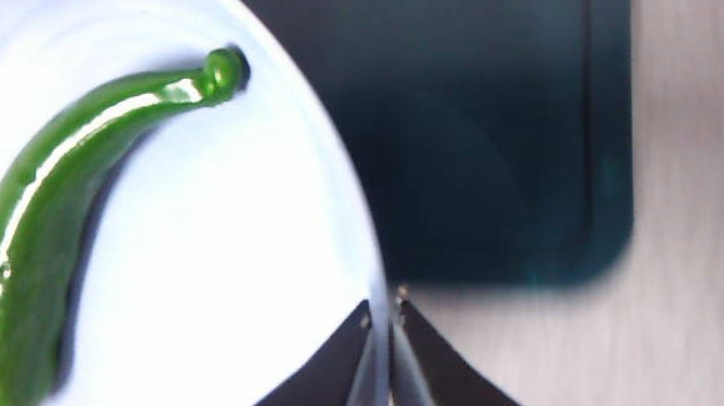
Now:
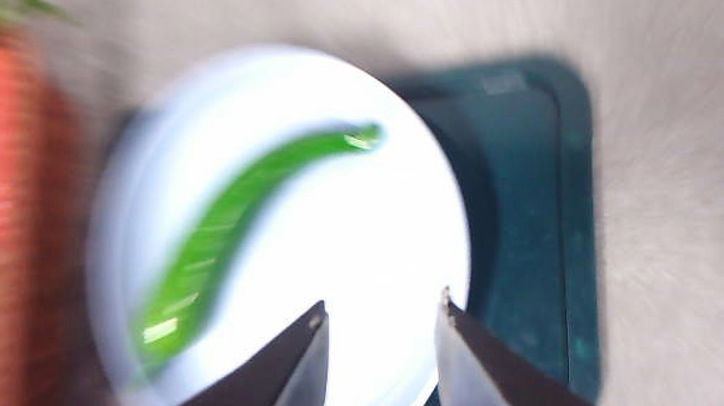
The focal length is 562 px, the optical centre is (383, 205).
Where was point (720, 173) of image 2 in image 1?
out of view
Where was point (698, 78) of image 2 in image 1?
out of view
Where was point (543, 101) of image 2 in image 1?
out of view
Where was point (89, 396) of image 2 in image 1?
hidden
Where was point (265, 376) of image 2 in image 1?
on the gripper
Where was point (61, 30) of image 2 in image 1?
out of view
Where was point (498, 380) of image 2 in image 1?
on the gripper
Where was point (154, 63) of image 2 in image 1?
out of view
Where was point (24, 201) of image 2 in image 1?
out of view
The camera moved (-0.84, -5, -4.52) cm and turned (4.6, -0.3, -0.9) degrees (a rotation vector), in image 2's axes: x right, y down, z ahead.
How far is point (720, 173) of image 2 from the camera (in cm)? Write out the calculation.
In image 1: out of view, so can't triangulate
Depth by eye: about 21.5 cm
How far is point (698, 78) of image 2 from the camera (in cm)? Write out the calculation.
In image 1: out of view, so can't triangulate
Depth by eye: about 22.0 cm
